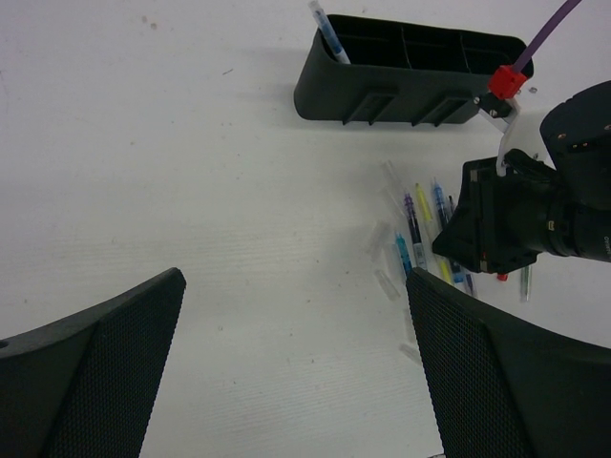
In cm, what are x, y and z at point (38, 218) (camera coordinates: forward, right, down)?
(30.9, -22.9, -1.1)

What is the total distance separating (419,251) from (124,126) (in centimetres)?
32.3

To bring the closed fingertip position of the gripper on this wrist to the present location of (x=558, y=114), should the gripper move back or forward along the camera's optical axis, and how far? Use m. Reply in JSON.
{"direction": "forward", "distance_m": 0.073}

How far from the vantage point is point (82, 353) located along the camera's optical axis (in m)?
0.084

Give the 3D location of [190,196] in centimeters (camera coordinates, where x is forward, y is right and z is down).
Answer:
(35.1, -11.4, -3.4)

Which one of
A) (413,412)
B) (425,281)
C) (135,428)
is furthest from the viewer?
(413,412)

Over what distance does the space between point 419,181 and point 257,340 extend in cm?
25.3

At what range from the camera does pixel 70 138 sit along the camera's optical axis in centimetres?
33.0

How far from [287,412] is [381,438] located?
96 mm

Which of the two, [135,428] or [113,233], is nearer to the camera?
[135,428]

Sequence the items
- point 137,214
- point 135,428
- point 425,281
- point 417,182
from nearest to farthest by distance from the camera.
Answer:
point 135,428 < point 425,281 < point 137,214 < point 417,182

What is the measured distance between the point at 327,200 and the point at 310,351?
152 millimetres

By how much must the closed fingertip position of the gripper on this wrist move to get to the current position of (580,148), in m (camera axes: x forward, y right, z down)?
(0.055, 0.157, -0.071)

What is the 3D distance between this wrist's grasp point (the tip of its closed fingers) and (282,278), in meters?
0.213

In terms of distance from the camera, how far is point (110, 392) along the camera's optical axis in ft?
0.316

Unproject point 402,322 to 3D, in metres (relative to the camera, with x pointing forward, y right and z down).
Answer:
(0.386, 0.094, 0.094)

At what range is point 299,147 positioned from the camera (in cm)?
39.6

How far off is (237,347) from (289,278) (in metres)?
0.080

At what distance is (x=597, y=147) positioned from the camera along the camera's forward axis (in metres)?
0.197

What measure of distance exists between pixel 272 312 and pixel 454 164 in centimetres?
28.4

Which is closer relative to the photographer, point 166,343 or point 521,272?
point 166,343

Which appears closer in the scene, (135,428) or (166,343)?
(135,428)

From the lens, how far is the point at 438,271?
411 mm

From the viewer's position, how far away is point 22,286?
295mm

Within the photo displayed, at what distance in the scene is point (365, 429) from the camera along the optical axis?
35.0 centimetres

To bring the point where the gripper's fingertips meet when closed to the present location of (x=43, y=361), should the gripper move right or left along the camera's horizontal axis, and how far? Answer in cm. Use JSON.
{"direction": "left", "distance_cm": 4.4}

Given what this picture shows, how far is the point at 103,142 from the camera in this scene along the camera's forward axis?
0.338 meters
